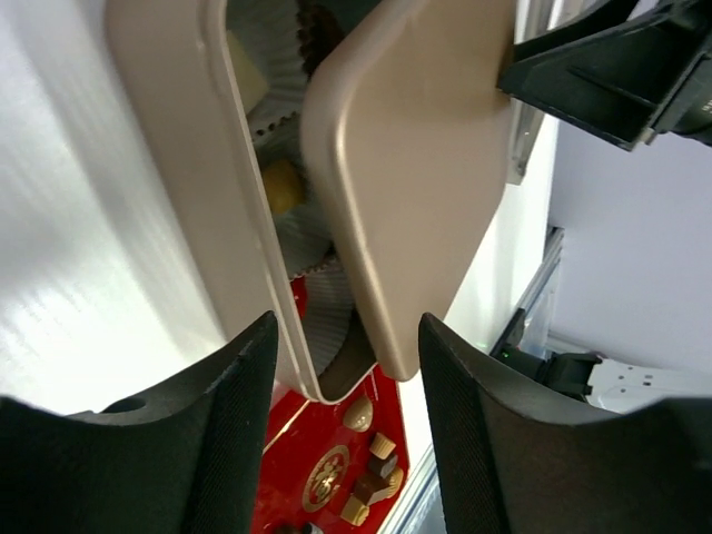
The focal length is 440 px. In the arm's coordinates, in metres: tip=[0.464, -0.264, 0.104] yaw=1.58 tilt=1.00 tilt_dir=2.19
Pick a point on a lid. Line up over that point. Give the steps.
Lid: at (406, 119)
Where the gripper would land: (245, 284)
Offset right in the image ~ 0.045 m
Offset up in the image ~ 0.065 m
Image right, in the arm's axes = (cos(yaw), sin(yaw)) = (cos(1.58), sin(1.58)) = (-0.009, 1.000)
Image up, in the arm's axes = (-sin(yaw), cos(yaw)) = (-1.000, -0.009)
Move = offset right * image right + offset up * image up = 0.045 * (-0.009, 1.000) + 0.065 * (-1.000, -0.009) = (-0.065, 0.044) m
New position = tip + move = (0.464, -0.264) + (-0.065, 0.044) = (0.399, -0.220) m
Length of the move = sqrt((-0.065)**2 + 0.044**2) = 0.078 m
Lined up to begin with (within 0.02 m)? 0.078 >= 0.02, so no
